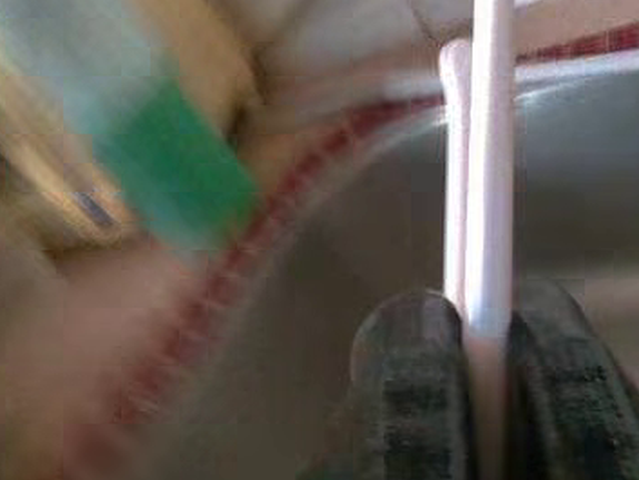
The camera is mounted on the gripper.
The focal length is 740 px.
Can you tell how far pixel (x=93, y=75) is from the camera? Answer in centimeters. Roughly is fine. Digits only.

35

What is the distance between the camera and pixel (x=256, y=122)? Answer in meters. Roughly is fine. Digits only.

0.47

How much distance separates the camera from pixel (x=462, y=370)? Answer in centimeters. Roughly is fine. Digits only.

7

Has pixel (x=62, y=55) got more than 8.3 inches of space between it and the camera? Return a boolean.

True

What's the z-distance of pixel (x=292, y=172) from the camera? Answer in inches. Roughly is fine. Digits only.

16

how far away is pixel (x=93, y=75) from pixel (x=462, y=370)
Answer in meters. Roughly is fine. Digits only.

0.31

